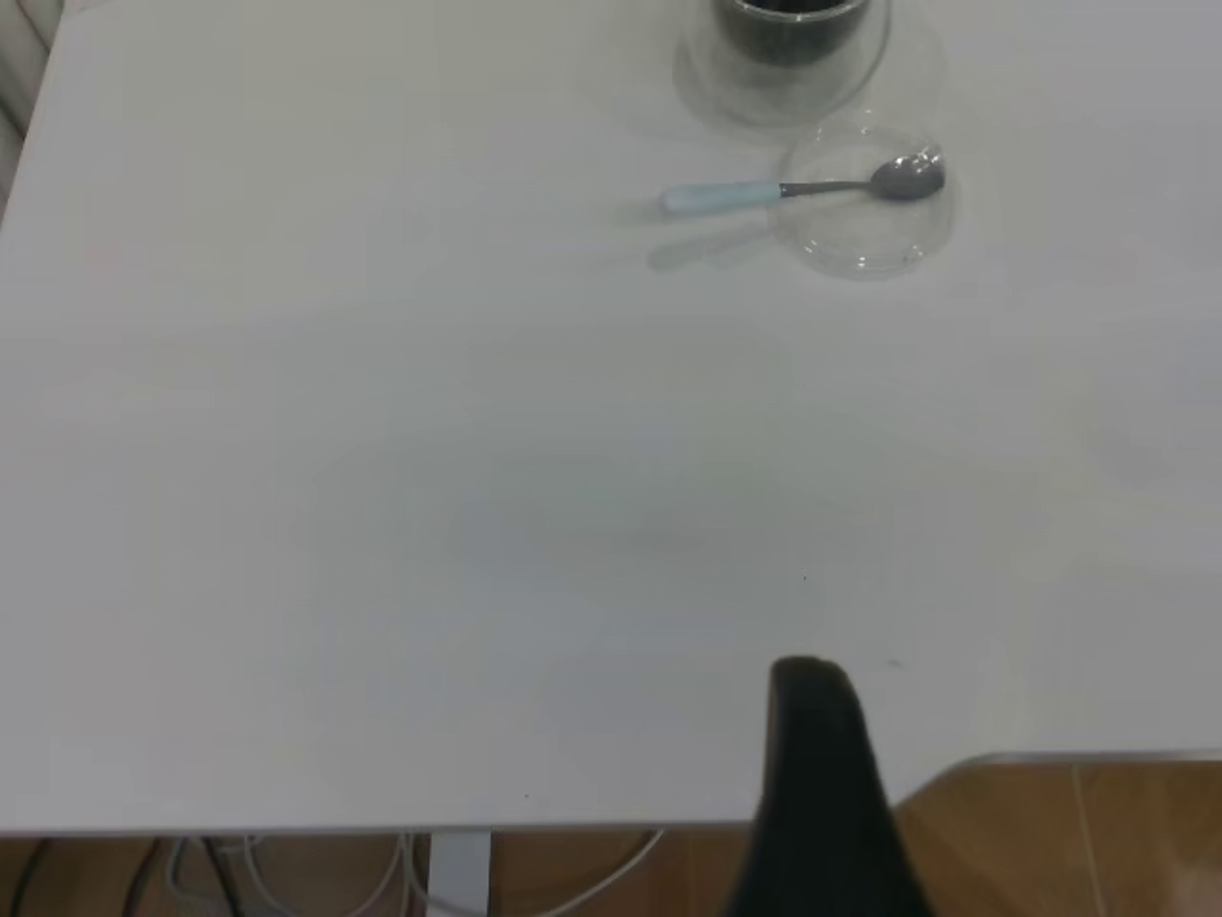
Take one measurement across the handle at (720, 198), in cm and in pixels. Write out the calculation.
Real span ≈ 5.8 cm
Endpoints: (661, 202), (781, 195)
Apparent span = sqrt((781 - 661)^2 + (202 - 195)^2) = 120 px
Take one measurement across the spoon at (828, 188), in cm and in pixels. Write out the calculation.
Real span ≈ 13.5 cm
Endpoints: (666, 212), (944, 171)
Apparent span = sqrt((944 - 666)^2 + (212 - 171)^2) = 281 px
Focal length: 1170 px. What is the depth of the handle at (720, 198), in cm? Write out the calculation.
Depth = focal length * real span / apparent span = 1170 * 5.8 / 120 = 56.5 cm
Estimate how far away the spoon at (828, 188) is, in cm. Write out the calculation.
Depth = focal length * real span / apparent span = 1170 * 13.5 / 281 = 56.2 cm
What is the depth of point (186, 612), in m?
0.49
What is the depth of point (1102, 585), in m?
0.48
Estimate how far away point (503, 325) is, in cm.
54.4
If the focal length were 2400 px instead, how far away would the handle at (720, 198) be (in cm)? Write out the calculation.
Depth = focal length * real span / apparent span = 2400 * 5.8 / 120 = 116.0 cm
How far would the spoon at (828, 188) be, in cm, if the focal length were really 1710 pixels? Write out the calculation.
Depth = focal length * real span / apparent span = 1710 * 13.5 / 281 = 82.2 cm
